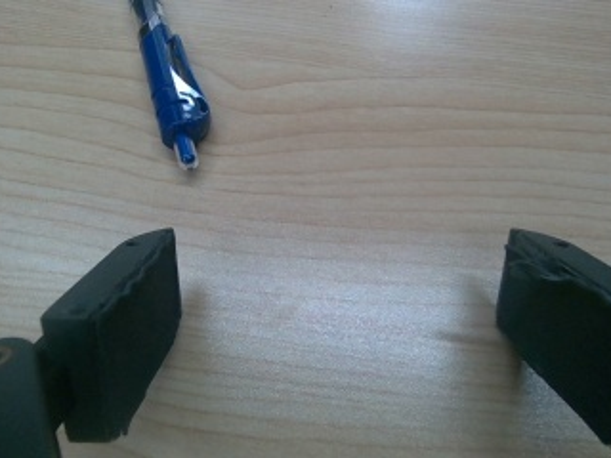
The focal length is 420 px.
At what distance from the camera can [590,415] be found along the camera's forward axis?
6.7 cm

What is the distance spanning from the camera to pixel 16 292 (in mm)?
106

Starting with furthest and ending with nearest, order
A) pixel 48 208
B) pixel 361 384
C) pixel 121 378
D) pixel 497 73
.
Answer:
pixel 497 73 → pixel 48 208 → pixel 361 384 → pixel 121 378

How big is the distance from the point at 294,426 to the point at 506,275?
5.6 centimetres

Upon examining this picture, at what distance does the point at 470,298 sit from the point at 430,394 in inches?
1.05

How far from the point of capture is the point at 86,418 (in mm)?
64

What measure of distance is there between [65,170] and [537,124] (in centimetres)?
14.8

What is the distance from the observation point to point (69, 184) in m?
0.122

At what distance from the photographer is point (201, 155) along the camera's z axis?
12.7cm

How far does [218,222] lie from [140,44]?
0.244 ft

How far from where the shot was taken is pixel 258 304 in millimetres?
106

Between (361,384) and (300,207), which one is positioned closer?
(361,384)

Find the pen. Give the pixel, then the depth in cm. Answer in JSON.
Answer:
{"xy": [170, 86], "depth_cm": 12.9}

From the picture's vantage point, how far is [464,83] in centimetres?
14.2

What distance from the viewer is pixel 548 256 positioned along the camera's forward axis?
0.248 ft

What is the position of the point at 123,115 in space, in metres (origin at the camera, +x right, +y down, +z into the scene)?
(-0.060, -0.037, 0.135)

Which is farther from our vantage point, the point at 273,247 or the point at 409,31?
the point at 409,31

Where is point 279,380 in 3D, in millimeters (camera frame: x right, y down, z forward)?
(-6, 36, 98)
